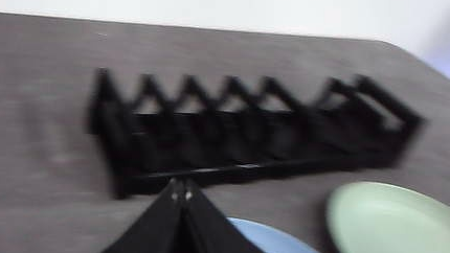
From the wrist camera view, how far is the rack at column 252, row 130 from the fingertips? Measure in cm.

I'd put it at 42.0 centimeters.

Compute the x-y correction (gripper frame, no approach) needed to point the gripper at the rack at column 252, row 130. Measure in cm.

You'd move 8.1 centimeters right and 15.0 centimeters down.

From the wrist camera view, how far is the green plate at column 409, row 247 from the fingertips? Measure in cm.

I'd put it at 45.0 centimeters.

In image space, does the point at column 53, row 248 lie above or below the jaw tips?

The point at column 53, row 248 appears below the jaw tips in the picture.

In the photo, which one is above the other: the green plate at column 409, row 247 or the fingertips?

The fingertips appear above the green plate at column 409, row 247 in the photo.

